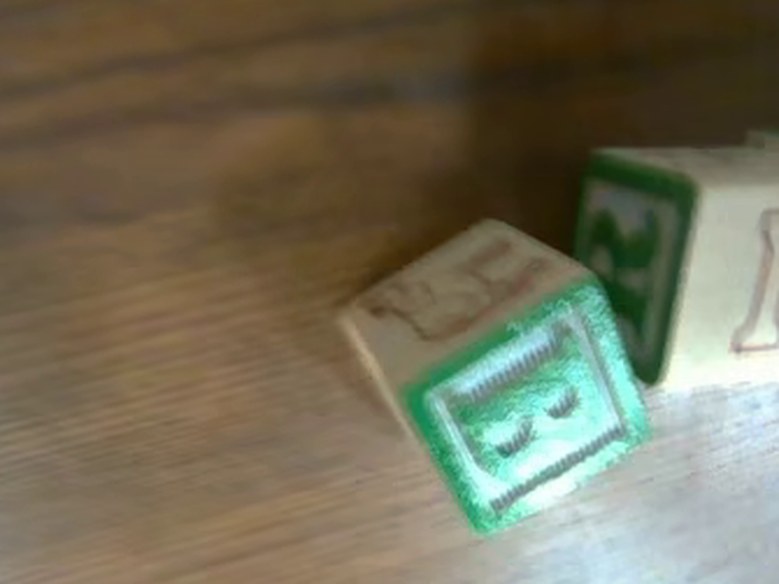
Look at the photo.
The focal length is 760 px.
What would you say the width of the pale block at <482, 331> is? about 3.0 cm
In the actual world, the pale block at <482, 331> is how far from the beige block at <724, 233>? about 3.4 cm
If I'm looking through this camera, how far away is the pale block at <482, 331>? about 9.8 cm
